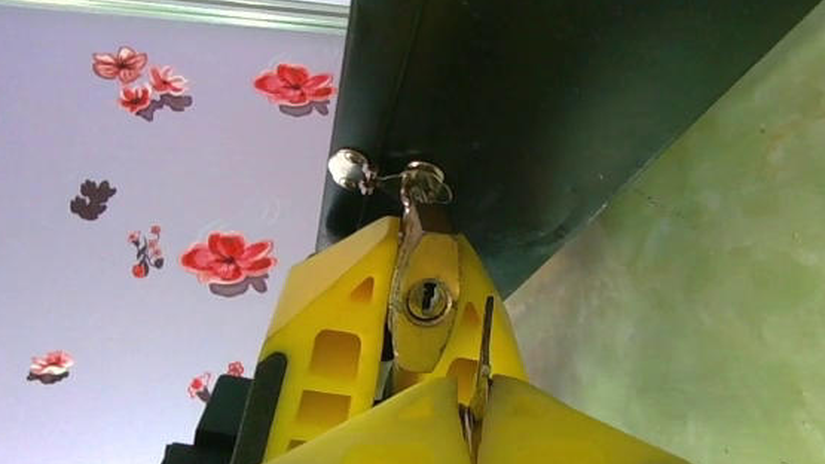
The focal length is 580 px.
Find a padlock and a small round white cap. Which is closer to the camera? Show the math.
Padlock: pixel (424, 299), depth ≈ 11.6 cm
Small round white cap: pixel (345, 167), depth ≈ 17.2 cm
Comparison: 11.6 < 17.2
Answer: padlock
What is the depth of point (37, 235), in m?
0.725
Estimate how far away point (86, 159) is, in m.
0.768
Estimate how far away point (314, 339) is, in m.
0.122
